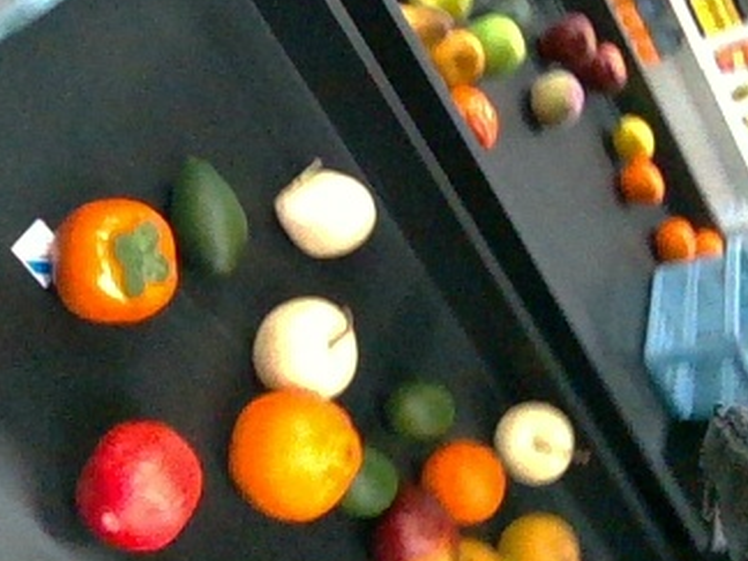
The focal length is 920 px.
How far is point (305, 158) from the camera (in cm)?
89.4
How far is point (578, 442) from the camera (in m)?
1.106
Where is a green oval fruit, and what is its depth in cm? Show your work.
Location: (211, 222)
Opposite edges: (172, 199), (249, 237)
Apparent size = sqrt((249 - 172)**2 + (237 - 199)**2) = 86 px
Physical size ~ 6.6 cm
Depth = focal length * physical size / apparent size = 920 * 6.6 / 86 = 70.6 cm
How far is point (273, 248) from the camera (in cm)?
81.4
